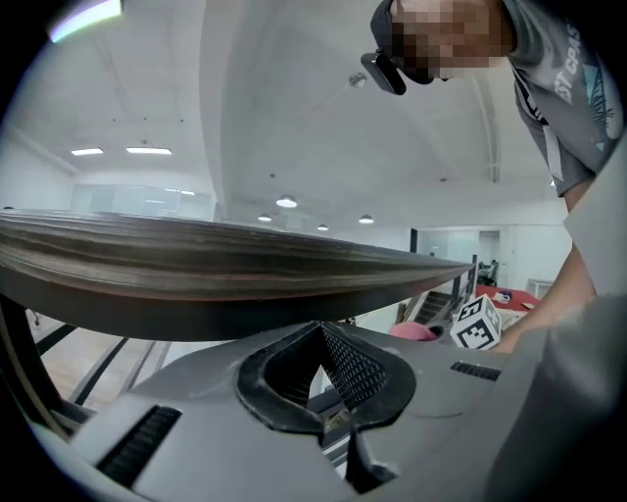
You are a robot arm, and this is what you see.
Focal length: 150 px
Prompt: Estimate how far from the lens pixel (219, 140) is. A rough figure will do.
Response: 1.3 m

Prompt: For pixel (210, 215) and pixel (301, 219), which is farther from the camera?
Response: pixel (301, 219)

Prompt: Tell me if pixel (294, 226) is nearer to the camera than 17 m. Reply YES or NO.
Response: YES

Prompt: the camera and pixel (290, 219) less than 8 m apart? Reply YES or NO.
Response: YES

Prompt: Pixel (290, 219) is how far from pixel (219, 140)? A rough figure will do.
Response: 5.4 m

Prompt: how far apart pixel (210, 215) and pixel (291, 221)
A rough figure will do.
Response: 3.6 m

